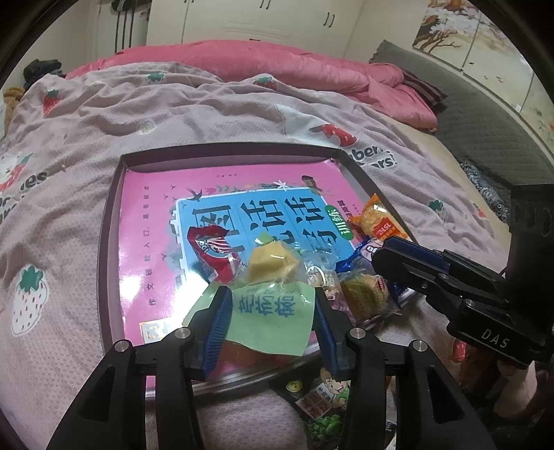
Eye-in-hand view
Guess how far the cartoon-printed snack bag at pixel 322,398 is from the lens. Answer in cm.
approximately 11.1 centimetres
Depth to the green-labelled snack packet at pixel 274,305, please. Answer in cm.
approximately 11.1 centimetres
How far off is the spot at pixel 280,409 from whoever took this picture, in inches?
approximately 4.5 inches
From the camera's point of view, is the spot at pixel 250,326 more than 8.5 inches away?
no
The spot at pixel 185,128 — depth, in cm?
approximately 26.5 centimetres
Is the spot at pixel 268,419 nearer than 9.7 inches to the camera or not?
yes
